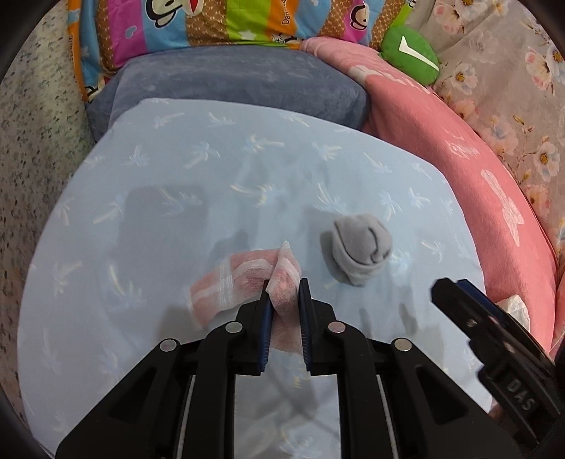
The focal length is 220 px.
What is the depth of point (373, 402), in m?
0.041
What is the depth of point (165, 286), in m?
0.160
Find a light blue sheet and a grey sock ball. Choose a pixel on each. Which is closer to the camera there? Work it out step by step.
Light blue sheet: pixel (247, 169), depth ≈ 24.4 cm
Grey sock ball: pixel (357, 247), depth ≈ 16.5 cm
Compare the depths: 16.5 < 24.4
Answer: grey sock ball
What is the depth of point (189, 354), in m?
0.065
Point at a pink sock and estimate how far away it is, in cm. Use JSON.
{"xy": [244, 286], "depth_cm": 12.5}
